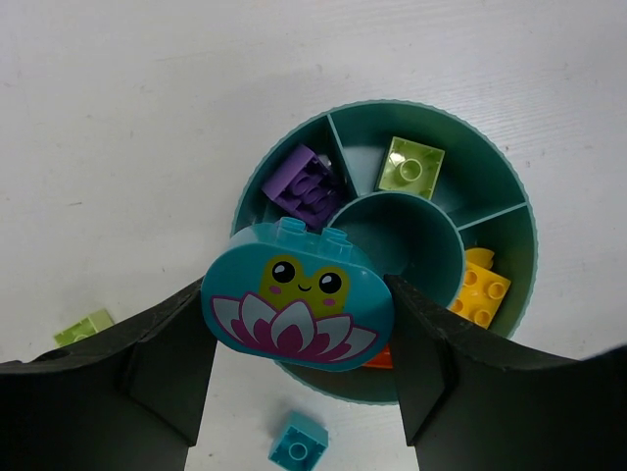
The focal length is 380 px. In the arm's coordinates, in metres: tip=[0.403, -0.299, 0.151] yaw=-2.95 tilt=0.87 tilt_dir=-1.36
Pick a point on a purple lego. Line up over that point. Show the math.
Purple lego: at (304, 186)
Where the gripper would land: (301, 282)
Gap right in the image ≈ -0.002 m
Gap up in the image ≈ 0.044 m
Image right, in the arm's axes = (cos(yaw), sin(yaw)) = (cos(-2.95), sin(-2.95)) = (-0.982, -0.190)
Image up, in the arm's axes = (-sin(yaw), cos(yaw)) = (0.190, -0.982)
Move = gap right × image right + gap up × image up = -0.002 × (-0.982, -0.190) + 0.044 × (0.190, -0.982) = (0.010, -0.043) m
Goal = tip + move = (0.403, -0.299) + (0.010, -0.043) = (0.413, -0.342) m
Distance to move = √(0.010² + (-0.043)²) = 0.044 m
Lined up before moving (within 0.02 m)? 0.044 ≥ 0.02, so no
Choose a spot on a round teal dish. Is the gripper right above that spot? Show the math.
Round teal dish: at (468, 176)
Where the gripper would land: (301, 282)
Gap right in the image ≈ 0.091 m
Gap up in the image ≈ 0.051 m
Image right, in the arm's axes = (cos(yaw), sin(yaw)) = (cos(-2.95), sin(-2.95)) = (-0.982, -0.190)
Image up, in the arm's axes = (-sin(yaw), cos(yaw)) = (0.190, -0.982)
Move = gap right × image right + gap up × image up = 0.091 × (-0.982, -0.190) + 0.051 × (0.190, -0.982) = (-0.080, -0.067) m
Goal = tip + move = (0.403, -0.299) + (-0.080, -0.067) = (0.323, -0.366) m
Distance to move = √((-0.080)² + (-0.067)²) = 0.104 m
Lined up (within 0.02 m)? 0.104 ≥ 0.02, so no
